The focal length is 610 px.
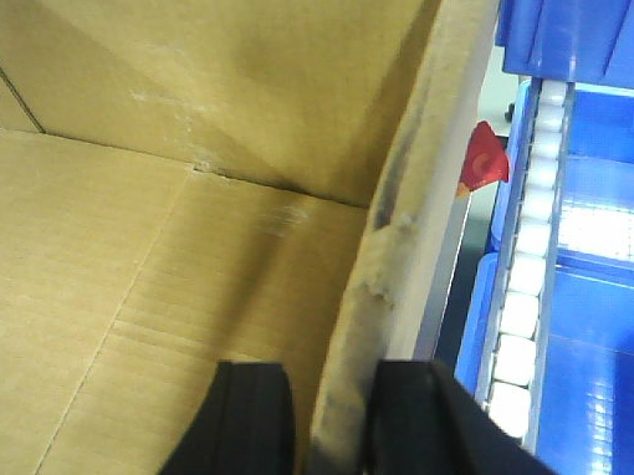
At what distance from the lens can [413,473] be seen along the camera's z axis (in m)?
0.083

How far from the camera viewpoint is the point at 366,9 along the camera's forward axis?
0.775ft

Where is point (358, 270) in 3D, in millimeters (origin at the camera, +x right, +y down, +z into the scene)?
(8, 6, 113)

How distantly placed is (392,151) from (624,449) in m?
0.906

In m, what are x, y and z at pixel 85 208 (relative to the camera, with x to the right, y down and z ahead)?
(-0.138, -0.017, 0.370)

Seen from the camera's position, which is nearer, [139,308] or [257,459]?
[257,459]

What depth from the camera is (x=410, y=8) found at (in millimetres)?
228

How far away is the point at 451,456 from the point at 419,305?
0.076 metres

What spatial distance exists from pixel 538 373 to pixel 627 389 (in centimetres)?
57.9

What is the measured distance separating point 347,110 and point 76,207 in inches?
7.18

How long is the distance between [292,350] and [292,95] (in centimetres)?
12.6

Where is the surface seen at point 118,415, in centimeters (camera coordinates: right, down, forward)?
(-9.6, 8.6, 30.0)

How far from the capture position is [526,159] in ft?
1.833

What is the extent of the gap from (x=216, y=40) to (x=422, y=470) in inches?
9.41

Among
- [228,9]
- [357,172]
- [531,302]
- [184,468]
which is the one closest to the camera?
[184,468]

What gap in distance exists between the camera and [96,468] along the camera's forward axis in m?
0.288

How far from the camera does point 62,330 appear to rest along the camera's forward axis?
32.7 centimetres

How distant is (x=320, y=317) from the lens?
0.320 metres

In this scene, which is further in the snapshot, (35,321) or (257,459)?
(35,321)

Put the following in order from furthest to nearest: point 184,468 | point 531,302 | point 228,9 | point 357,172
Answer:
point 531,302, point 357,172, point 228,9, point 184,468

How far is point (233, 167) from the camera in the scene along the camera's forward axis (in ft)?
1.193

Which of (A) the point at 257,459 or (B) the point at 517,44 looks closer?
(A) the point at 257,459

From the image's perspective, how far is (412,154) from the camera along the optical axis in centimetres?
12.4
